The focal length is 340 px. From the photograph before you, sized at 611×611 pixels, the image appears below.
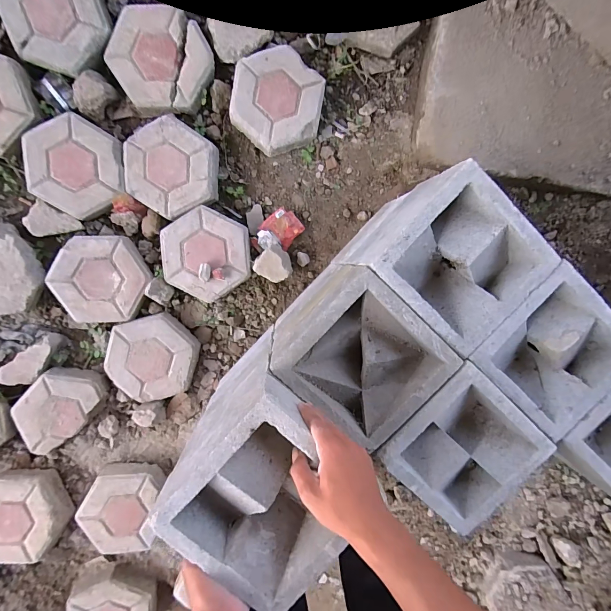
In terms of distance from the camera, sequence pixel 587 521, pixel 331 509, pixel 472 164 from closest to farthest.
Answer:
1. pixel 331 509
2. pixel 472 164
3. pixel 587 521

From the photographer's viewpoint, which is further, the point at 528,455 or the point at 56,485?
the point at 56,485

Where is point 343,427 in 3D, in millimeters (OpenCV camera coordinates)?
(55, 177, 491)

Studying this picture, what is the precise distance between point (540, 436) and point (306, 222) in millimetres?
626

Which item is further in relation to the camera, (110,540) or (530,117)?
(110,540)

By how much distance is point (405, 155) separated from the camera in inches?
31.78

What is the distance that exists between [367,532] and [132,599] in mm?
894

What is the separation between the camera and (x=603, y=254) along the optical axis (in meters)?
0.850

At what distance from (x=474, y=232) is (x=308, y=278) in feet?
1.456

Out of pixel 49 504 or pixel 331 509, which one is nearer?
pixel 331 509

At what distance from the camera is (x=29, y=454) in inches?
32.20

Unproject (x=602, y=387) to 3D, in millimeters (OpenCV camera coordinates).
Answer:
(450, 124, 513)

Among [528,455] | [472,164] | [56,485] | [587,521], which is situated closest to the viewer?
[472,164]

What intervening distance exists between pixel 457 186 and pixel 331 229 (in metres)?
0.415

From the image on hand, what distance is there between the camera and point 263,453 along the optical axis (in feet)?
1.366

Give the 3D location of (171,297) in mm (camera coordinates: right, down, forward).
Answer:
(-322, -19, 813)

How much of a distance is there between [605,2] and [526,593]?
4.549ft

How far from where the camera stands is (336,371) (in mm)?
514

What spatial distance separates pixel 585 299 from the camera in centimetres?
49.5

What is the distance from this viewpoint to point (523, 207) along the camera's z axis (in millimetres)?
841

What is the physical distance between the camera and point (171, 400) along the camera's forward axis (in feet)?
2.788

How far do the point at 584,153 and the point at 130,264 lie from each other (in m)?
1.044

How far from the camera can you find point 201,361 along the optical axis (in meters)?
0.866
